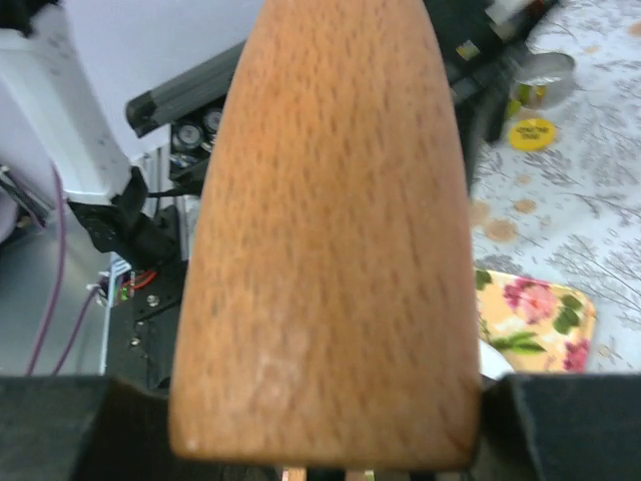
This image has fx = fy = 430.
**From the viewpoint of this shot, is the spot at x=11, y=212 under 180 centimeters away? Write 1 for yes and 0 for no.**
1

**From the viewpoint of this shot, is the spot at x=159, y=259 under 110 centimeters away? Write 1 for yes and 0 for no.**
1

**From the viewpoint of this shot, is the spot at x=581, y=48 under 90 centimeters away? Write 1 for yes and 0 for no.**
1

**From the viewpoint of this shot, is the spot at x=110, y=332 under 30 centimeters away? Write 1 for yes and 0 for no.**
0

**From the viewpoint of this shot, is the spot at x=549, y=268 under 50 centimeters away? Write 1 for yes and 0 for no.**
1

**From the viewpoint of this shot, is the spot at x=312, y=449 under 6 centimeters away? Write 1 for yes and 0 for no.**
1

